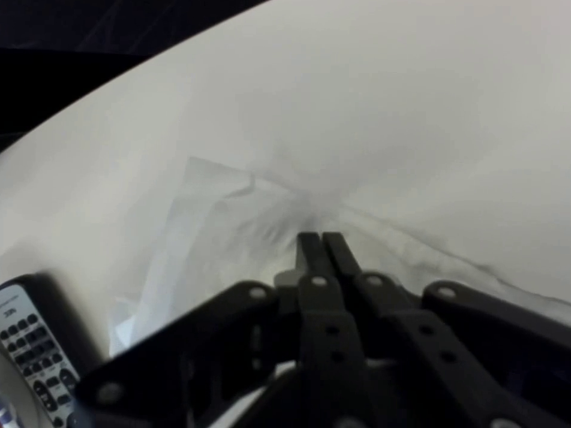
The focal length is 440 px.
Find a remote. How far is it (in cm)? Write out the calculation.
Position in the image: (30, 316)
Edge pixels: (17, 368), (82, 327)
Size in pixels = √((82 - 17)² + (368 - 327)²) = 77 px
True size ≈ 4.7 cm
Depth = focal length × true size / size in pixels = 440 × 4.7 / 77 = 26.9 cm
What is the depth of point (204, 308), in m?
0.11
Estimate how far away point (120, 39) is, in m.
1.01
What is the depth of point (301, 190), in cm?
18.9
